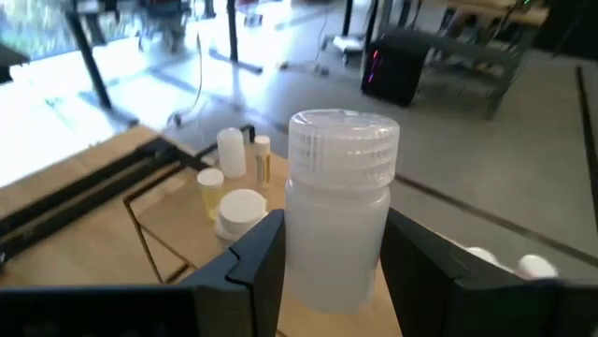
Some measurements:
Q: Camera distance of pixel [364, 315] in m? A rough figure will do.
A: 0.3 metres.
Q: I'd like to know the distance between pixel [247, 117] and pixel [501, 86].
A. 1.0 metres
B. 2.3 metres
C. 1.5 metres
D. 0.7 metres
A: B.
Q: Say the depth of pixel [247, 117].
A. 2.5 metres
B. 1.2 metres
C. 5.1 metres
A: A.
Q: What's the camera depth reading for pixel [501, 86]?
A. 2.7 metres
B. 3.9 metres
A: A.
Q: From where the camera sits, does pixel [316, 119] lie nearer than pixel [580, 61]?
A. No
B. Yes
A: B.
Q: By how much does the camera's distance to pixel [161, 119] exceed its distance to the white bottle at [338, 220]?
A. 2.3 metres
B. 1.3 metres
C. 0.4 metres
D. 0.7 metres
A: A.
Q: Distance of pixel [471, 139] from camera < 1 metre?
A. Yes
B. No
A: B.
